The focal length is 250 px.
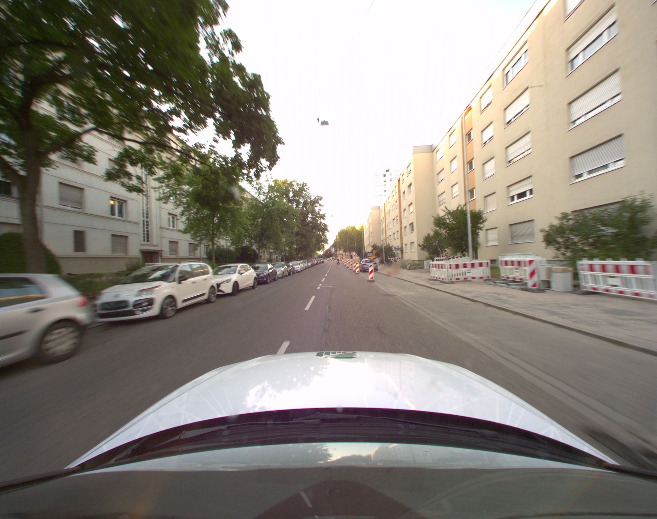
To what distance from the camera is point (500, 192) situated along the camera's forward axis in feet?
60.9

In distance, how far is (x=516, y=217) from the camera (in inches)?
665

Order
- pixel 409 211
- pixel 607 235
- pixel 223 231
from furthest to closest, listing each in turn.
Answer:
1. pixel 409 211
2. pixel 223 231
3. pixel 607 235

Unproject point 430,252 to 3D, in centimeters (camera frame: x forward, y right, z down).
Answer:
(2693, 1063, -57)

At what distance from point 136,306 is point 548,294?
1226 centimetres

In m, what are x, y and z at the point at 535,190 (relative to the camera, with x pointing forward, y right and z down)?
(15.06, 12.39, -4.10)

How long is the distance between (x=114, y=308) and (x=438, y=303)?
29.9 ft

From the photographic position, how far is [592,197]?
11.6m

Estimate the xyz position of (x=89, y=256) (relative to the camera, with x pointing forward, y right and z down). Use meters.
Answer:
(17.74, -17.61, -0.12)

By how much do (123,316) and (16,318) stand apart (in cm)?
306

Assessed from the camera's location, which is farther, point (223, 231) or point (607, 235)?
point (223, 231)

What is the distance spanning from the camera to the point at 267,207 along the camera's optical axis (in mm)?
30854

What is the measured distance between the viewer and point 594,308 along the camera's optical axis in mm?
5964

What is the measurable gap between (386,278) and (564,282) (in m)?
10.3

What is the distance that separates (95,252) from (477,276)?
25.8 metres

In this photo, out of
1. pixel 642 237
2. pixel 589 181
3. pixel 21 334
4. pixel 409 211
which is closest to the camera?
pixel 21 334

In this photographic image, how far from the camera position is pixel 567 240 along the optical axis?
10.7 metres

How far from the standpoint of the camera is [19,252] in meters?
9.79

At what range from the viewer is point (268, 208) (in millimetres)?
29920

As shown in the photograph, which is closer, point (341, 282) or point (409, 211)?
point (341, 282)

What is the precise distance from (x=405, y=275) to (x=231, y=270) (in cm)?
1263

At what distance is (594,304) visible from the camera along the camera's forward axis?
6343 mm
